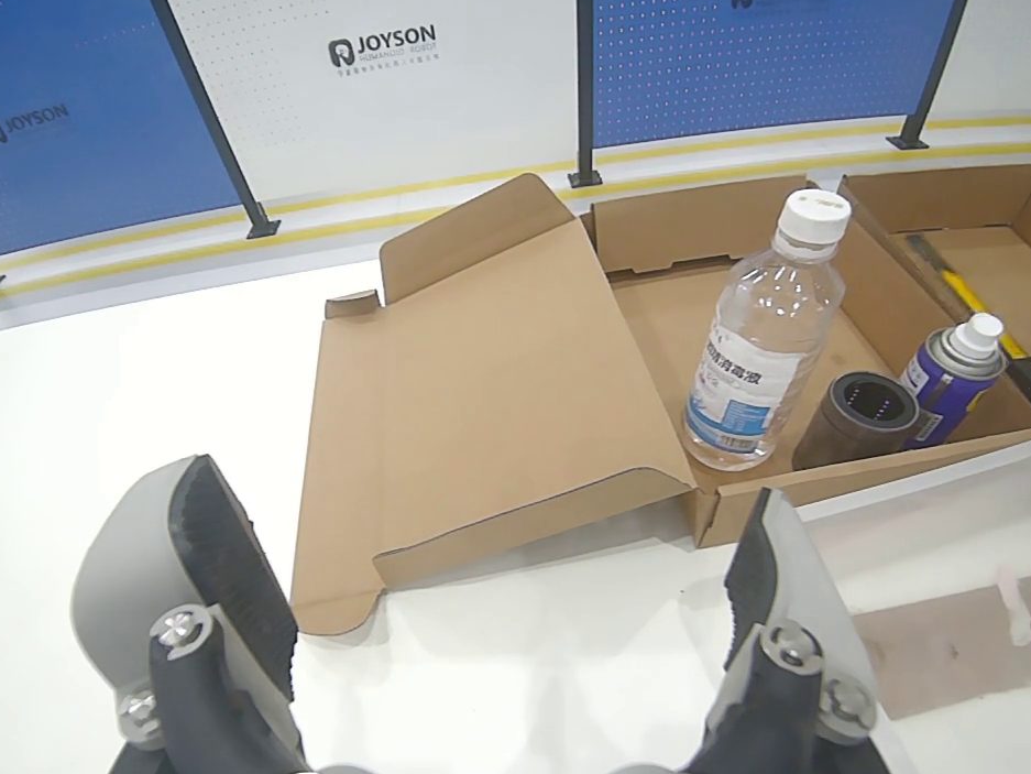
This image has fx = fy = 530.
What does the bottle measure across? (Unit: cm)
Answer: 6.2
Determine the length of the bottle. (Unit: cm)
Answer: 18.2
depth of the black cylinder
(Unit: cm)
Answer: 30.6
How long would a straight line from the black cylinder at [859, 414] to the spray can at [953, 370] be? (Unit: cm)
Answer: 5.5
